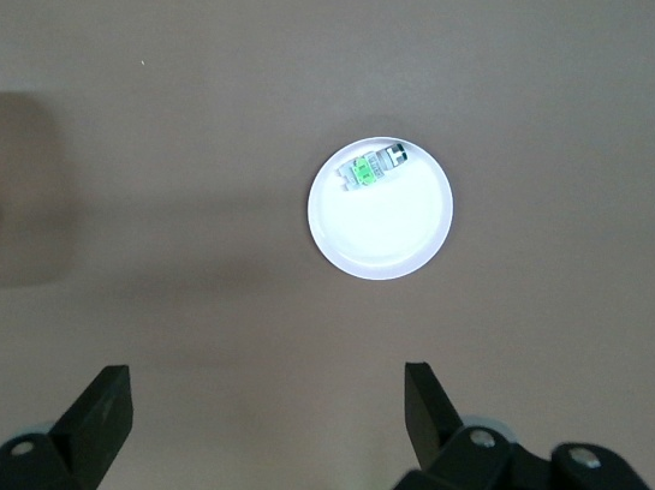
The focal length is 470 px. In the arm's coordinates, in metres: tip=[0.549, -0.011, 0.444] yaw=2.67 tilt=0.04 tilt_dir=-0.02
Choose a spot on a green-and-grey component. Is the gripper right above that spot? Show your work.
Green-and-grey component: pixel (363, 171)
Where the gripper would land: (298, 203)
Gap right in the image: about 0.081 m
Gap up in the image: about 0.044 m
Image right, in the arm's axes = (cos(yaw), sin(yaw)) = (cos(2.67), sin(2.67)) = (-0.891, 0.454)
Image up, in the arm's axes = (-sin(yaw), cos(yaw)) = (-0.454, -0.891)
Move = gap right * image right + gap up * image up = 0.081 * (-0.891, 0.454) + 0.044 * (-0.454, -0.891) = (-0.092, -0.002) m
Goal = tip + move = (0.549, -0.011) + (-0.092, -0.002) = (0.457, -0.013) m
Distance to move = sqrt((-0.092)^2 + (-0.002)^2) = 0.092 m
Lined up (within 0.02 m)? 0.092 >= 0.02, so no
